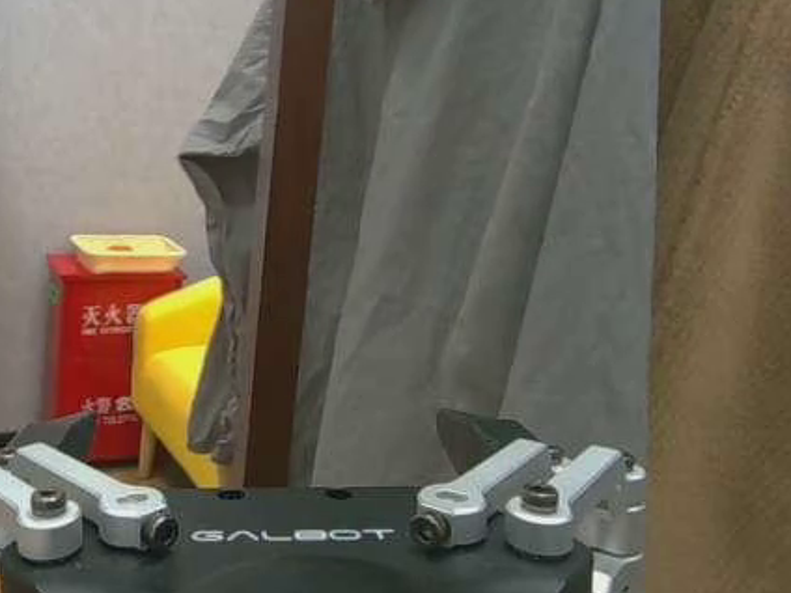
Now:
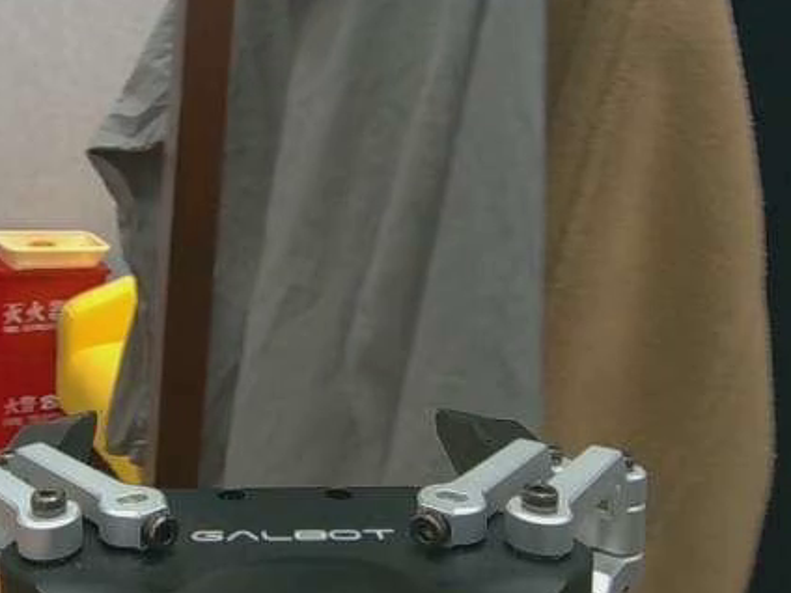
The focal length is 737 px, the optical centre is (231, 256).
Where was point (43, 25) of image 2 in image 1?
[125, 34]
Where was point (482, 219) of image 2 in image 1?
[590, 234]
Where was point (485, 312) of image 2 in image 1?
[593, 329]
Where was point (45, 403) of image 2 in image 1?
[120, 405]
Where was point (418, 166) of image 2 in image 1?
[523, 180]
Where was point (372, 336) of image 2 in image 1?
[470, 350]
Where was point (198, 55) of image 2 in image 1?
[292, 66]
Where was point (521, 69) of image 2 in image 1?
[634, 84]
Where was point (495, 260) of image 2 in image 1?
[603, 276]
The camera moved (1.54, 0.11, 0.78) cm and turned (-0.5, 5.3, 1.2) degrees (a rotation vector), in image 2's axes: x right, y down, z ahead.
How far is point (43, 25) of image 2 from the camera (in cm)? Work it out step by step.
In image 1: (125, 34)
Lens distortion: small
With the camera's turn undone = (125, 34) rotated by (0.5, -5.3, -1.2) degrees = (49, 26)
Parallax in x = 49 - 43 = 6 px, too small to triangulate
Depth ≈ 194.1 cm
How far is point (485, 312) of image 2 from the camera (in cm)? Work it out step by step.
In image 1: (593, 329)
Lens distortion: small
With the camera's turn undone = (593, 329) rotated by (0.5, -5.3, -1.2) degrees = (513, 313)
Parallax in x = 513 - 485 = 28 px
Pixels from centre = 513 - 231 = 282 px
Depth = (focal length · move right - pixels from centre · move ahead) / parallax = (737 · 1.54 - 282 · 0.78) / 28 = (1134.98 - 219.96) / 28 = 915.02 / 28 = 32.7 cm
